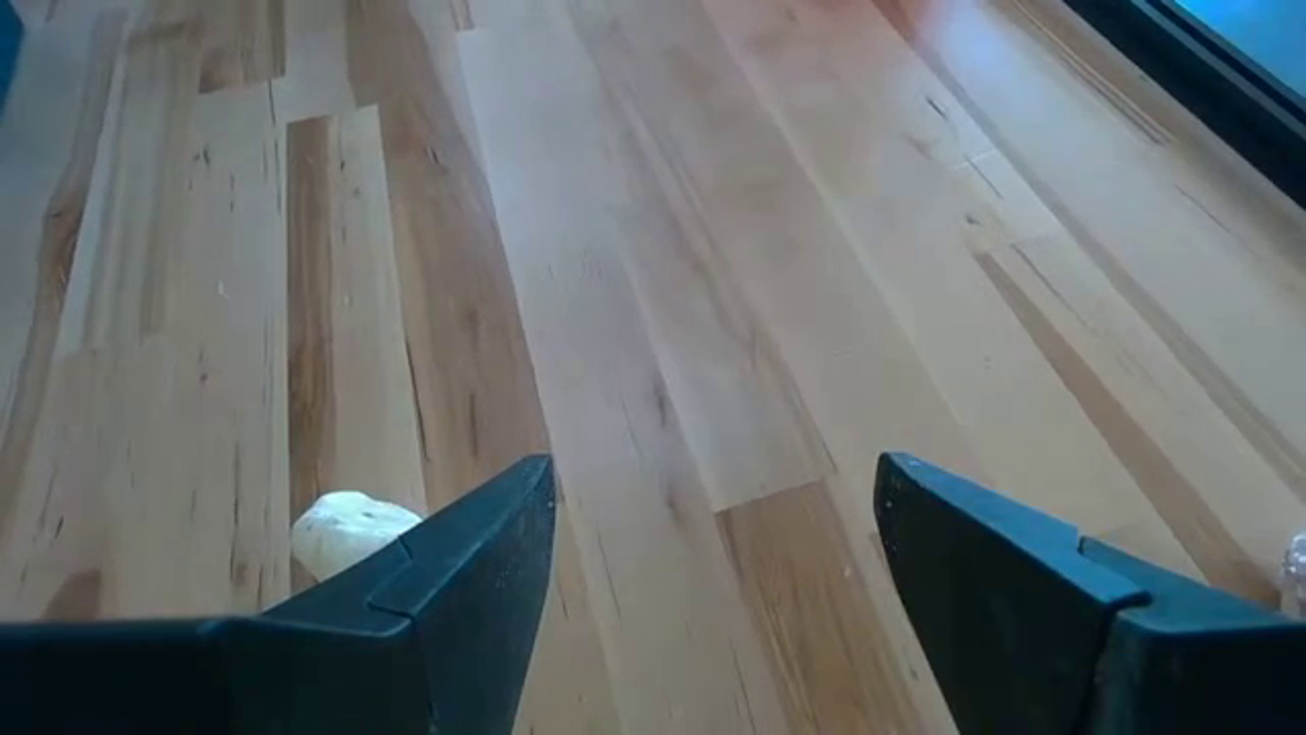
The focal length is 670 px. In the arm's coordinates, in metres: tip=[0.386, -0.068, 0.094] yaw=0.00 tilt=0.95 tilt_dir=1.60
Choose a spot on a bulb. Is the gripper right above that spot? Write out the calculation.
Bulb: pixel (349, 535)
Spot straight below the gripper: (716, 624)
Offset right in the image ≈ -0.101 m
Offset up in the image ≈ 0.018 m
Image right, in the arm's axes = (cos(yaw), sin(yaw)) = (cos(0.00), sin(0.00)) = (1.000, 0.000)
Image up, in the arm's axes = (-sin(yaw), cos(yaw)) = (0.000, 1.000)
Move = offset right × image right + offset up × image up = -0.101 × (1.000, 0.000) + 0.018 × (0.000, 1.000) = (-0.101, 0.018) m
Target = tip + move = (0.386, -0.068) + (-0.101, 0.018) = (0.285, -0.050) m
Length of the move = √((-0.101)² + 0.018²) = 0.103 m
Lined up (within 0.02 m)? 0.103 ≥ 0.02, so no
